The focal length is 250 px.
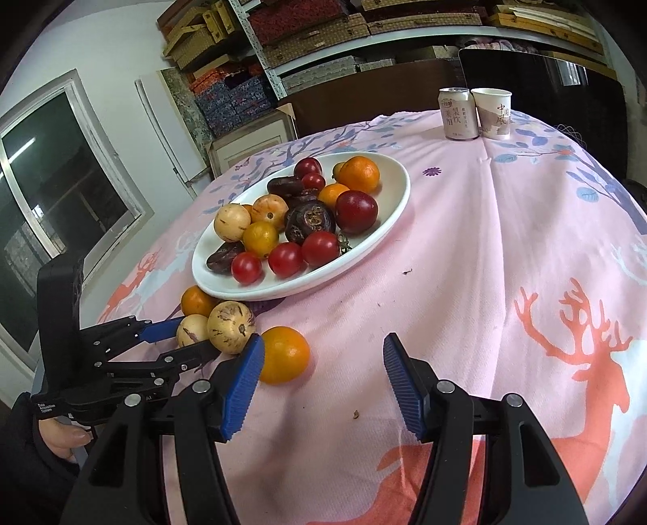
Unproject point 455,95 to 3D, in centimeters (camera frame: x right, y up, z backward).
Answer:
(20.8, 28.7, -27.8)

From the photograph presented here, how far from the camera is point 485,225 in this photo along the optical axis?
18.2 cm

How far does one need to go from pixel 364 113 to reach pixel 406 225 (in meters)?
1.066

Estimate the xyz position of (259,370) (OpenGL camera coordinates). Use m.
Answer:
(-0.031, -0.045, -0.110)

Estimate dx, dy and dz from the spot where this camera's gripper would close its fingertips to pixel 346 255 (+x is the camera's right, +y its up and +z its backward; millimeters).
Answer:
(13, 50, -38)

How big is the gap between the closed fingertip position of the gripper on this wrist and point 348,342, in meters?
0.037

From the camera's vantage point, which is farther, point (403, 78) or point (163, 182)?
point (163, 182)

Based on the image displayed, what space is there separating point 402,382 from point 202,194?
66.7 cm

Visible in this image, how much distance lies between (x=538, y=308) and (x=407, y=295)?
0.097m

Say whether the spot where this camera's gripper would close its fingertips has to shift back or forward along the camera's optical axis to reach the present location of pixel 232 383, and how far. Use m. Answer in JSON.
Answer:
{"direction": "back", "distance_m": 0.049}

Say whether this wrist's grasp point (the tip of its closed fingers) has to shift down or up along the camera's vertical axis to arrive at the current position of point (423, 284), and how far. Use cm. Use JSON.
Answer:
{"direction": "up", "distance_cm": 3.0}

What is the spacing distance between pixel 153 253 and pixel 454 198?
21.02 inches

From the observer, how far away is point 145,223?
3.642 feet

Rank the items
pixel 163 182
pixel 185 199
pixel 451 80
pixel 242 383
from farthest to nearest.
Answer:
pixel 185 199, pixel 163 182, pixel 451 80, pixel 242 383

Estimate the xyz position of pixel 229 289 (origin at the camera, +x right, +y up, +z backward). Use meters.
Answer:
(-0.091, -0.014, -0.224)

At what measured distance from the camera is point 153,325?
19.4 centimetres

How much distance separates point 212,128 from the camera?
4.447 ft

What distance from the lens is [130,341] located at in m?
0.173

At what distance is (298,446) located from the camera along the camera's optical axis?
11.9cm

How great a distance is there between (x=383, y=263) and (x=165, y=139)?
5.203 ft

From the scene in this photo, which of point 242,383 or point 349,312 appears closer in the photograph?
point 242,383

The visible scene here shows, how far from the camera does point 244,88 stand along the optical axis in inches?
43.76

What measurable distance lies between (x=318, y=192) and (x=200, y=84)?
163.3cm

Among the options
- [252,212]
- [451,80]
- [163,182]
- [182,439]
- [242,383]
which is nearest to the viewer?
[182,439]

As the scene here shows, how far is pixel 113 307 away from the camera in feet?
1.099

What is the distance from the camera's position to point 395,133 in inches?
16.72

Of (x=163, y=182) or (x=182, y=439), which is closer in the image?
(x=182, y=439)
